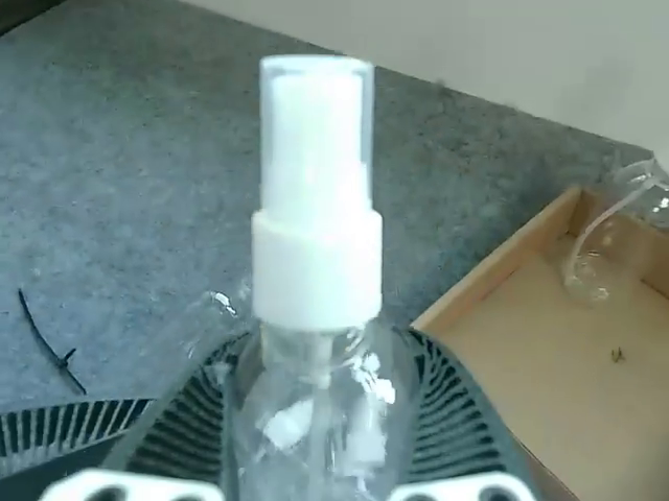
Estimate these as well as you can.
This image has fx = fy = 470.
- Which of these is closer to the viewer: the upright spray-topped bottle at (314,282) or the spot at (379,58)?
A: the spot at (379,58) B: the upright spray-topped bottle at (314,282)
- B: the upright spray-topped bottle at (314,282)
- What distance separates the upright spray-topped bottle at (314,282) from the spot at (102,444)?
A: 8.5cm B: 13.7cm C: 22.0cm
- A: 8.5cm
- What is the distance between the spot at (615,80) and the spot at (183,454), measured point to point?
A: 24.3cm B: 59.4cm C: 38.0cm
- C: 38.0cm
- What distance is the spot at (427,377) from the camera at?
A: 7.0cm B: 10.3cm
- B: 10.3cm
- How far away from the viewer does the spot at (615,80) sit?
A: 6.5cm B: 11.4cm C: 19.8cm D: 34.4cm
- D: 34.4cm
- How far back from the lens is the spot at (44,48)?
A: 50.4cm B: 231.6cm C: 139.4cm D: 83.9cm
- A: 50.4cm
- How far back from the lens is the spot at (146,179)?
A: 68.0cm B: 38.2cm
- B: 38.2cm
